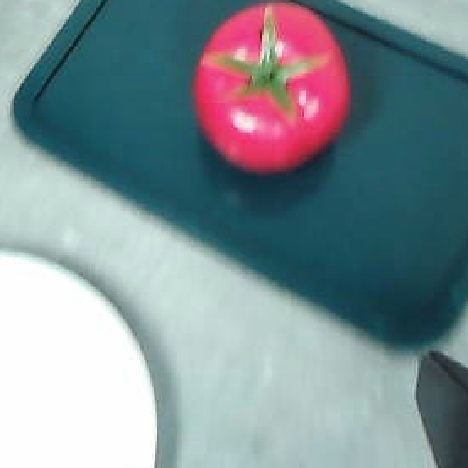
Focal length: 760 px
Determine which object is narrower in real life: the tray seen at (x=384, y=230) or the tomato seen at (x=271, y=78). the tomato
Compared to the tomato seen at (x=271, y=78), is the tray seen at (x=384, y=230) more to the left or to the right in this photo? right
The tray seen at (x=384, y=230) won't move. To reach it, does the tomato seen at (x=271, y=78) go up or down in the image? down
